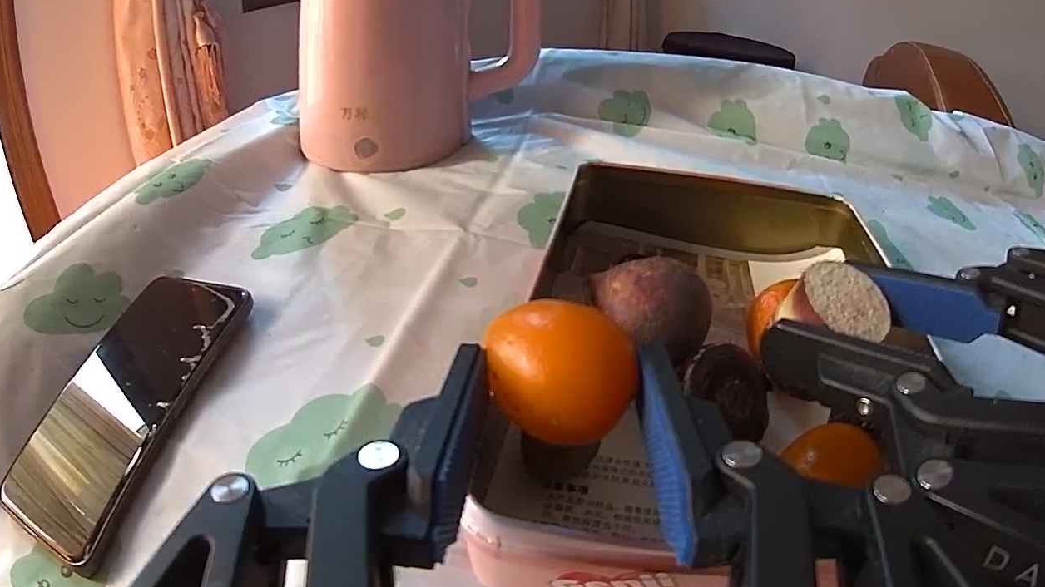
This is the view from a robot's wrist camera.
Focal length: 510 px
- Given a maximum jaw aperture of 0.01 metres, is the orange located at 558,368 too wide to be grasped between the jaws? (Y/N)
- Y
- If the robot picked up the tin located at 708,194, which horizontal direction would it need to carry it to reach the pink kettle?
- left
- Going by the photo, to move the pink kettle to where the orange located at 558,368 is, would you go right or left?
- right
